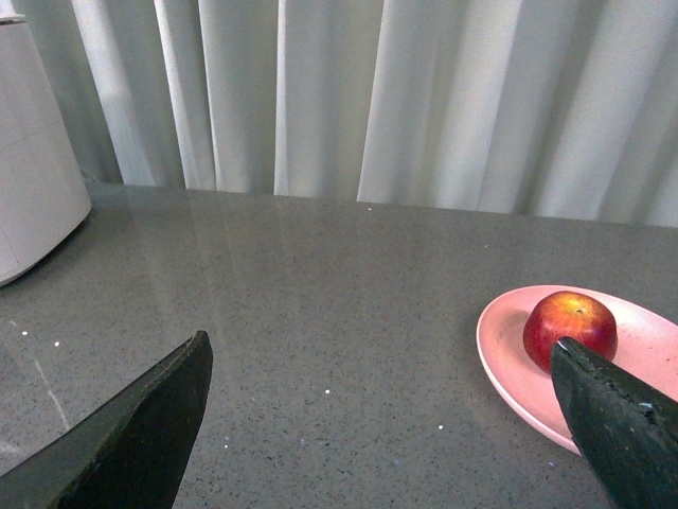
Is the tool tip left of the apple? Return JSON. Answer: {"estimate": true}
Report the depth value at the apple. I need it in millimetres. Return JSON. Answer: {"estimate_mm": 376}
